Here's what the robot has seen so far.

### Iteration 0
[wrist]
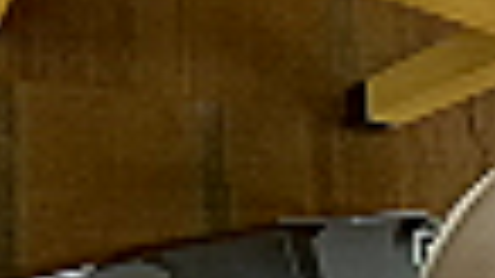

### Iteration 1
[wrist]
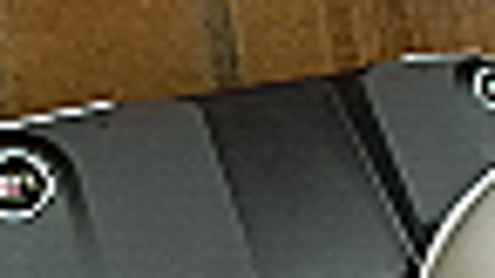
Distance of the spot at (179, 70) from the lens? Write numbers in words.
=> Eight hundred eighty-nine millimetres.
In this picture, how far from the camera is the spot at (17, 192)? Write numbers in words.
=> Four hundred ninety-seven millimetres.
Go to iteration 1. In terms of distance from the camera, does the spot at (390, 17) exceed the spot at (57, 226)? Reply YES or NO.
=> YES.
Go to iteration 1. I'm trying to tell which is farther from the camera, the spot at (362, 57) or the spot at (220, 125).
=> The spot at (362, 57).
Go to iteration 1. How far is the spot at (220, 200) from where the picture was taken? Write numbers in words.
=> Five hundred forty-seven millimetres.
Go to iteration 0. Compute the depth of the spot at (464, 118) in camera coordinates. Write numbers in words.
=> One thousand three hundred thirty-five millimetres.
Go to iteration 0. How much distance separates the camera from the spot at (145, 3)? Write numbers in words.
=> One thousand thirty-two millimetres.
